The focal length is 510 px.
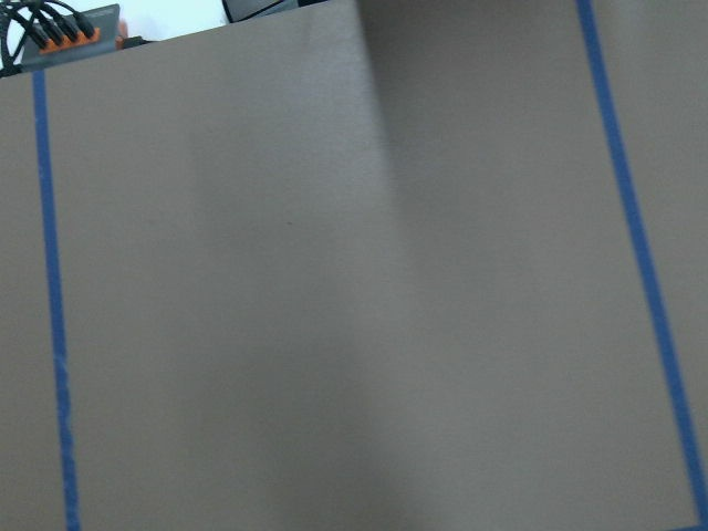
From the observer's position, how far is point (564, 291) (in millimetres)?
338

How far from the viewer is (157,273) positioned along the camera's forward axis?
36.0cm

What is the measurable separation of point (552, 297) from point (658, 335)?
7.1 cm

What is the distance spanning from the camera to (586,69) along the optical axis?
357 millimetres

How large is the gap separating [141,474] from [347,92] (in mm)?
299

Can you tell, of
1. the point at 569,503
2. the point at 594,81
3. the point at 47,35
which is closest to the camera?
the point at 569,503

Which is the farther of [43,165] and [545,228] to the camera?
[43,165]

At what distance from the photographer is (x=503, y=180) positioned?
35.1 centimetres

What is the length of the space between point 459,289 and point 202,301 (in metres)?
0.176

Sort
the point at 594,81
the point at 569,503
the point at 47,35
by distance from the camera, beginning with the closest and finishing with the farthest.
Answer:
the point at 569,503 → the point at 594,81 → the point at 47,35

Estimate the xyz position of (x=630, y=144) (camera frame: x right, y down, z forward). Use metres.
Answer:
(0.187, -0.081, 0.348)

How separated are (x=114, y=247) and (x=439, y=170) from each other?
236 mm

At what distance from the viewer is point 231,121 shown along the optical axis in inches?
14.58

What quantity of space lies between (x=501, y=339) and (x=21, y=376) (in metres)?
0.332

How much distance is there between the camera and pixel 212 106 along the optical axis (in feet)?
1.223

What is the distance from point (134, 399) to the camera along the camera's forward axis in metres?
0.349

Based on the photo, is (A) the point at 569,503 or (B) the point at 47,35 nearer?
(A) the point at 569,503

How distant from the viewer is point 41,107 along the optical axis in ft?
1.256

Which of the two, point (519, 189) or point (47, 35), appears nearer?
point (519, 189)

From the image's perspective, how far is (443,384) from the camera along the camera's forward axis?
0.336m

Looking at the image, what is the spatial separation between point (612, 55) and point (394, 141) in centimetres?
16.3

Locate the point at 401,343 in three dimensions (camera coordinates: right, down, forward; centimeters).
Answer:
(3.0, 5.3, 34.2)

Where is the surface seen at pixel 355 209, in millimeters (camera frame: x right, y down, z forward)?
(0, -38, 356)
